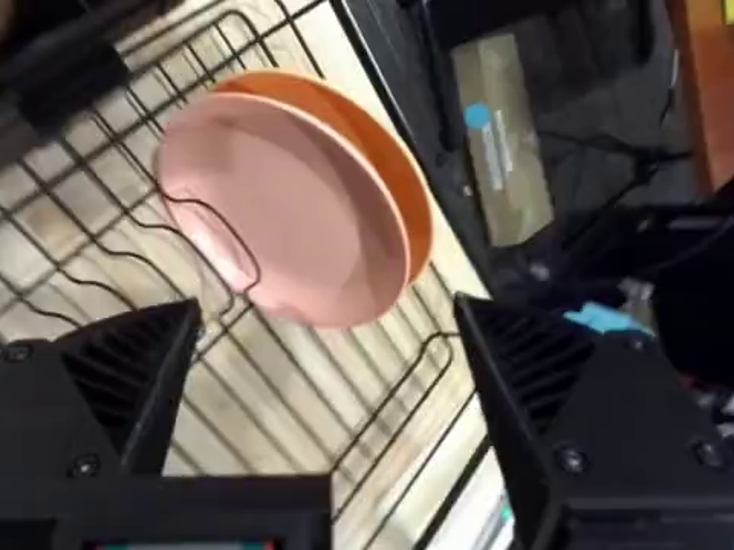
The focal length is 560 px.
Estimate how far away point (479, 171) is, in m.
2.009
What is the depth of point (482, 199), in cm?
204.5
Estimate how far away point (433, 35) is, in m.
1.811
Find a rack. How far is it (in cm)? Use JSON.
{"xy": [12, 243], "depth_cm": 34.1}
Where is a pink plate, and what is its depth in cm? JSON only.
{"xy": [253, 159], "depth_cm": 34.1}
